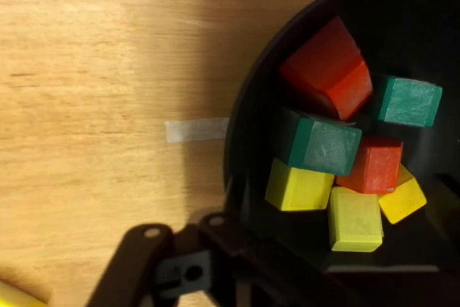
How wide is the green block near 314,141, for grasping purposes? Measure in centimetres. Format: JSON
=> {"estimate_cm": 2.8}
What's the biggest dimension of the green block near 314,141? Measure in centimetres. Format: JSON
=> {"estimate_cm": 4.5}
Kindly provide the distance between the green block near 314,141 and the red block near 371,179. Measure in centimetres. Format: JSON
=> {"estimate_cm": 4.3}
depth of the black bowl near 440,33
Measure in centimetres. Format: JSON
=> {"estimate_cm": 19.7}
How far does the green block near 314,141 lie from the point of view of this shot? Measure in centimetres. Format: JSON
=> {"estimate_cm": 18.4}
